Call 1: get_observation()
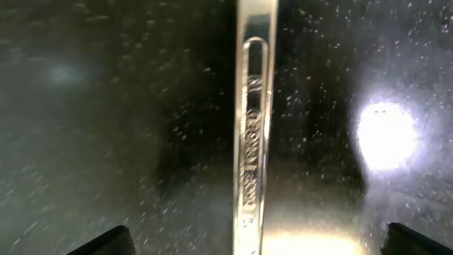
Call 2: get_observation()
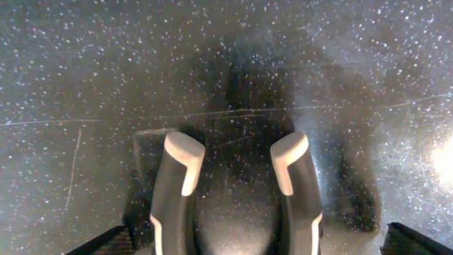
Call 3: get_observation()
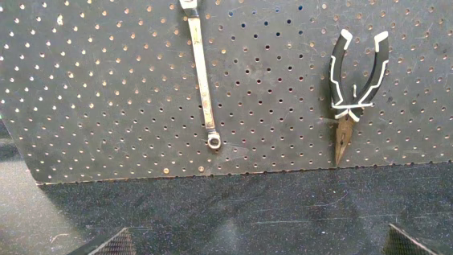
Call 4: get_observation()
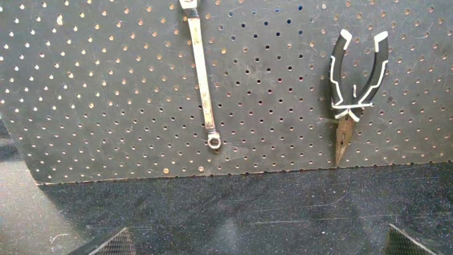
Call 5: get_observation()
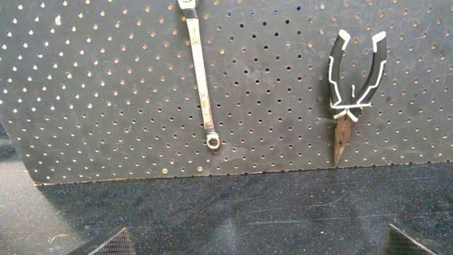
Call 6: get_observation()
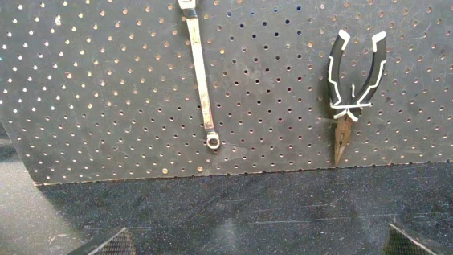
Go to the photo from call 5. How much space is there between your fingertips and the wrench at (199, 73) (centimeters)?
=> 25.9
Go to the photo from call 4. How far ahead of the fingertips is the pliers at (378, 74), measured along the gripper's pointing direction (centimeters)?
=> 21.8
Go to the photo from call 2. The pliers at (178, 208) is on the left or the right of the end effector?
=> left
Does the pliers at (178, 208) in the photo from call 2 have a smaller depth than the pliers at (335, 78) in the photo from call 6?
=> yes
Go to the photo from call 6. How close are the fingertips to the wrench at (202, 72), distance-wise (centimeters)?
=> 25.8
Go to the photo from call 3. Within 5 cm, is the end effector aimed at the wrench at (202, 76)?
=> no
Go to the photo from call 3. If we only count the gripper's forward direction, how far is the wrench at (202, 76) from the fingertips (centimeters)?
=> 24.7
